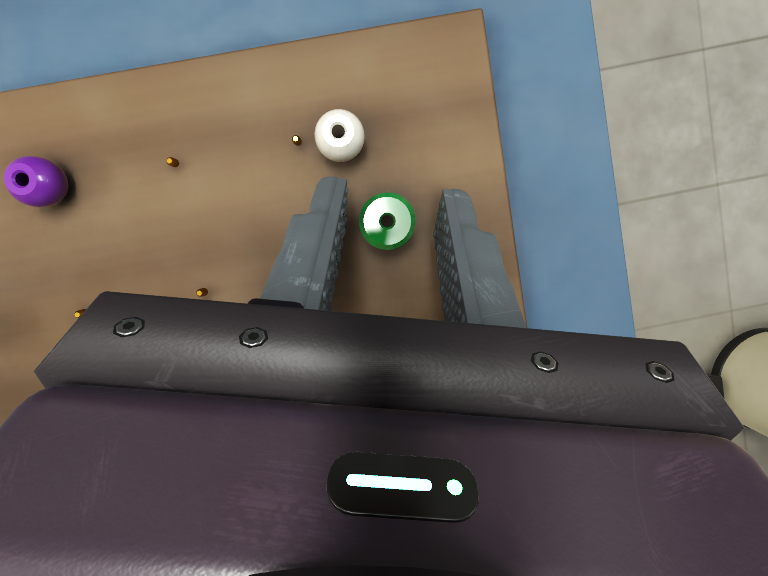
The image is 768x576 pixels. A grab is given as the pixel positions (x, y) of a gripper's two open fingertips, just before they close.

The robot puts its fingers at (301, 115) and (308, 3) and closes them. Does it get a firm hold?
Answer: No

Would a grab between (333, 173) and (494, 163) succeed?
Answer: No

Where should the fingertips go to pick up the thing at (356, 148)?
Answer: [[292, 157], [389, 125]]

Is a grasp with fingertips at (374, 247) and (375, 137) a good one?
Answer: No

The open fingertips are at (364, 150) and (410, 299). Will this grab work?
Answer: No

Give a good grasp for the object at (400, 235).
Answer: [[343, 190], [431, 250]]

